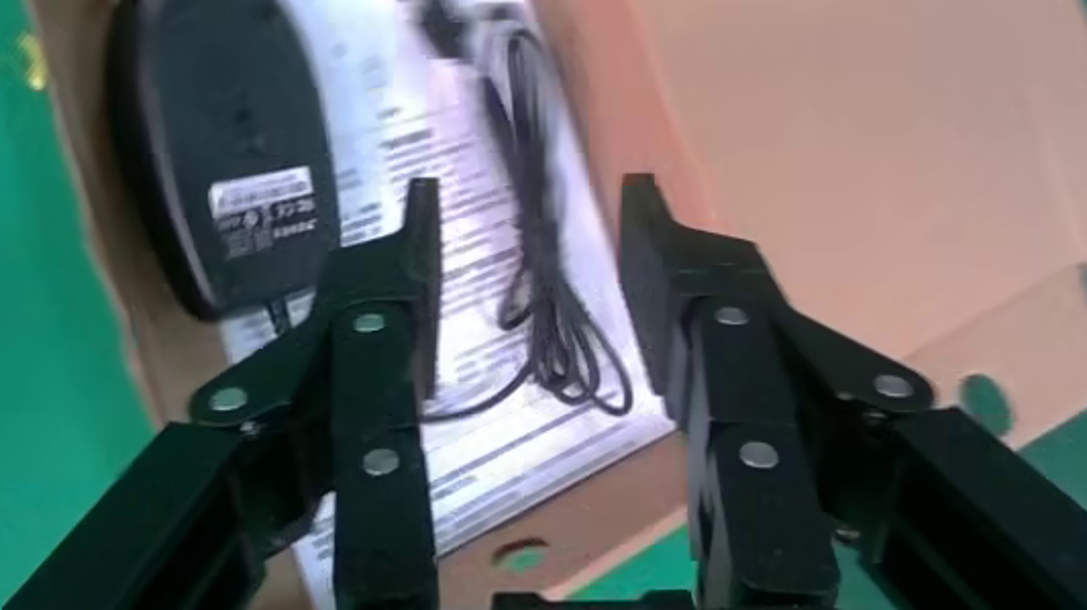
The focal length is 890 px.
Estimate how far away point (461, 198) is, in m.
0.308
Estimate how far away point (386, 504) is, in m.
0.094
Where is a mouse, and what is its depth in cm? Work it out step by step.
Location: (219, 125)
Opposite edges: (121, 170), (322, 108)
Size in the image = √((322 - 121)² + (170 - 108)²) = 210 px
Physical size ≈ 6.3 cm
Distance = focal length × physical size / size in the image = 890 × 6.3 / 210 = 26.7 cm
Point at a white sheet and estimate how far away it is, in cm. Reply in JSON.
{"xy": [427, 105], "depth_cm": 30.9}
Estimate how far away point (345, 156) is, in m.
0.292
